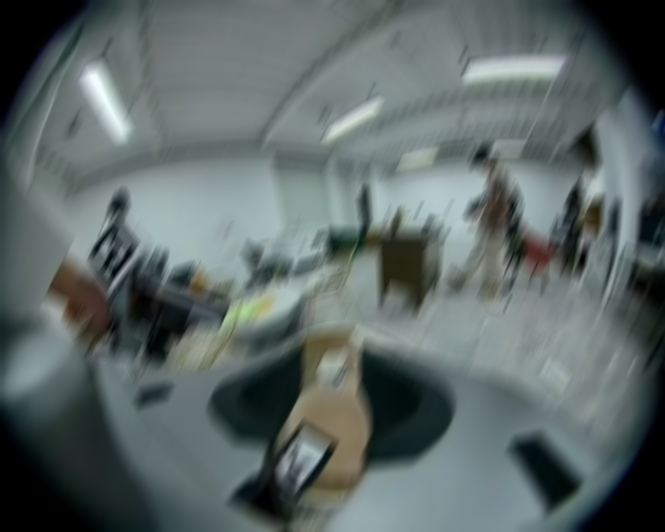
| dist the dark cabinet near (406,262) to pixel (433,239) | 0.41 m |
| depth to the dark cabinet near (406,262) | 1.32 m |
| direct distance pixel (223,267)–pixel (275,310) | 2.03 m |
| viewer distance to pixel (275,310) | 1.19 m |
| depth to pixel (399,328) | 1.21 m |
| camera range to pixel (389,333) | 1.19 m |
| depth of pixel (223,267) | 2.51 m |
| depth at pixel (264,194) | 2.83 m |
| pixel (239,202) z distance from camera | 2.53 m |
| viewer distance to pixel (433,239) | 1.37 m |
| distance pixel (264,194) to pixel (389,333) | 3.18 m |
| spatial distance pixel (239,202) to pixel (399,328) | 3.17 m |
